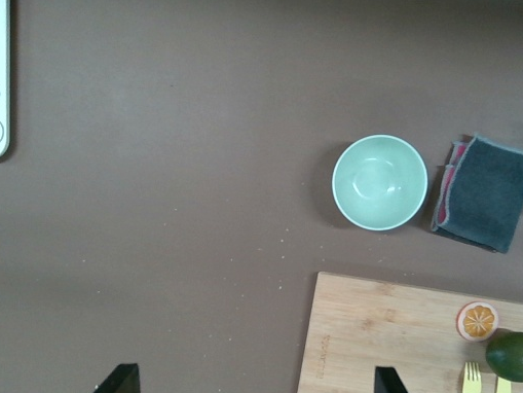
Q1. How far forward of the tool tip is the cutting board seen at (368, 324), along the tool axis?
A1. 38.7cm

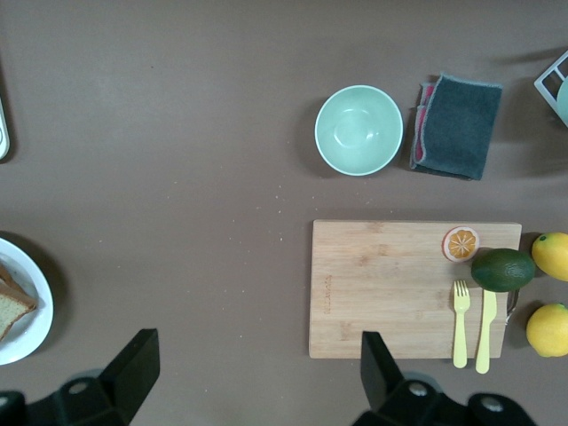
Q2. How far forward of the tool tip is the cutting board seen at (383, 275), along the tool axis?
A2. 37.5cm

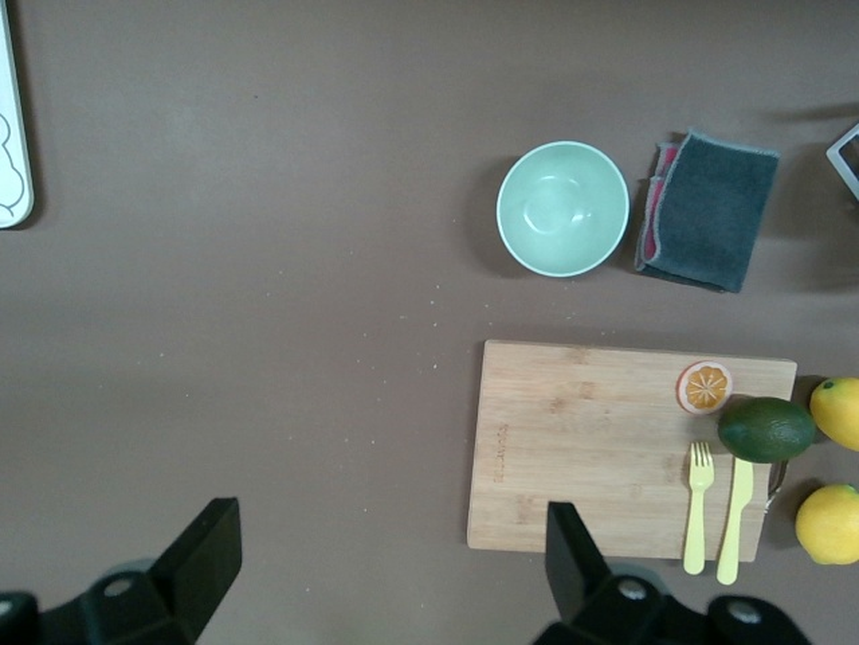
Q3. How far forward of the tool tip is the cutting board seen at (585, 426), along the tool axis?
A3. 37.5cm

